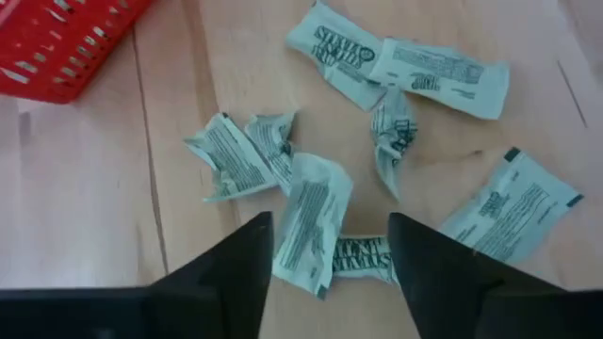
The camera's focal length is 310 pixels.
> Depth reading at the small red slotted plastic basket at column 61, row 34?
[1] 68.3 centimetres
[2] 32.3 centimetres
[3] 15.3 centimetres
3
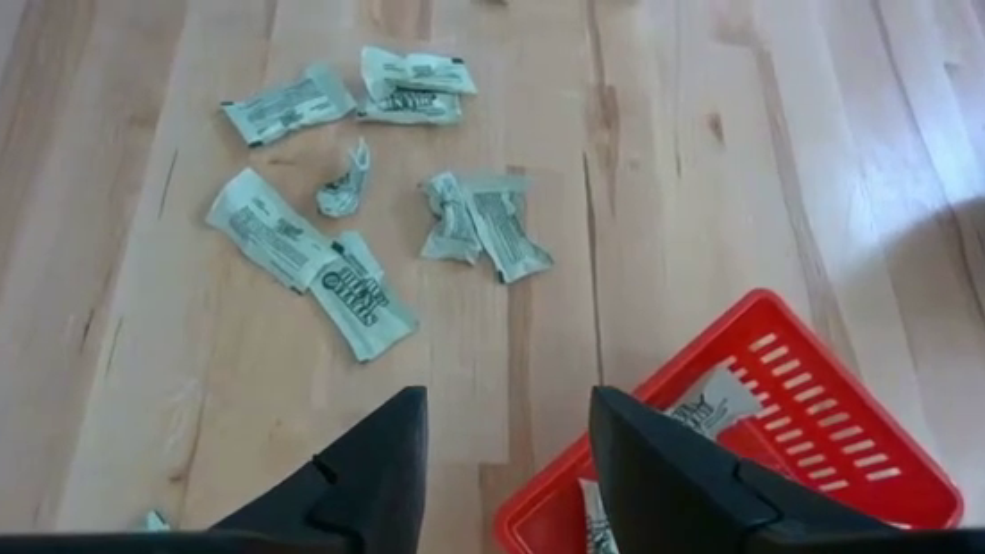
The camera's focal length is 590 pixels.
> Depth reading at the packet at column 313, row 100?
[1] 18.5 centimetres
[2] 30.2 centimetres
2
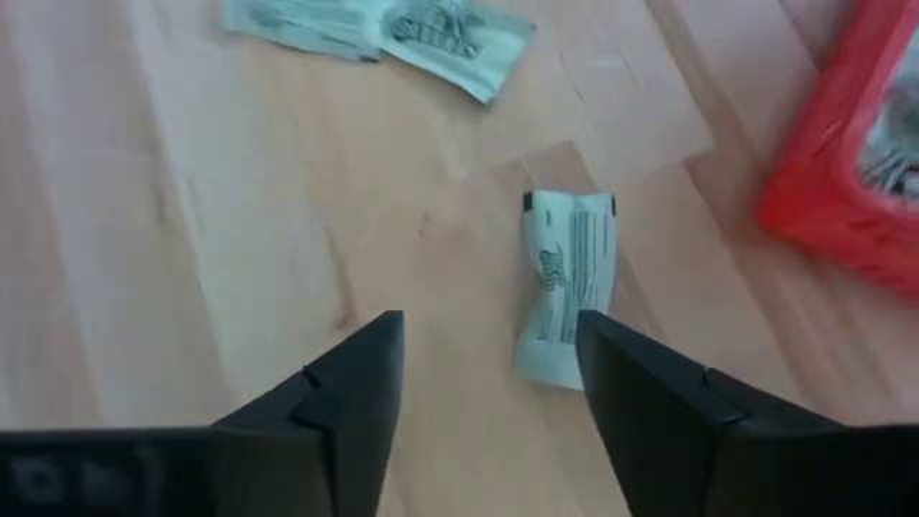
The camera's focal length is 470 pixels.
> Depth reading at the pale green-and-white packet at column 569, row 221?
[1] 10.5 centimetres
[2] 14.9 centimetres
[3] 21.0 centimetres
2
